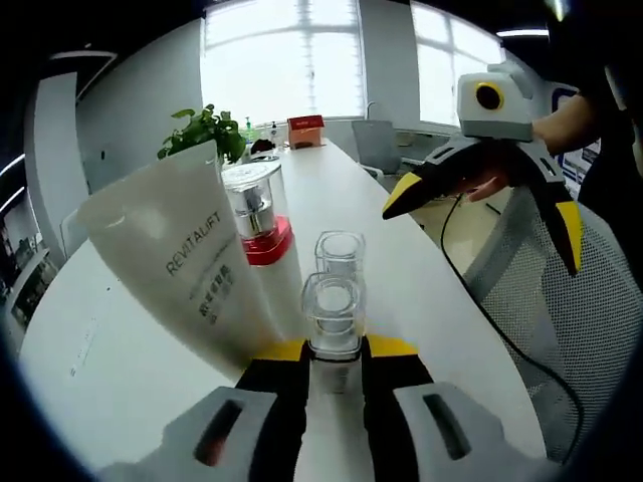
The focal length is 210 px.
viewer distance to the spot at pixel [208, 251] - 0.064 meters.
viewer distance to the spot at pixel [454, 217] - 2.024 meters.
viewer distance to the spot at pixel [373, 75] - 1.760 meters.
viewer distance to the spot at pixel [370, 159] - 1.593 meters.
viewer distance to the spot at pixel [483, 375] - 0.133 meters.
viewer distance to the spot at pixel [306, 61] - 1.660 meters.
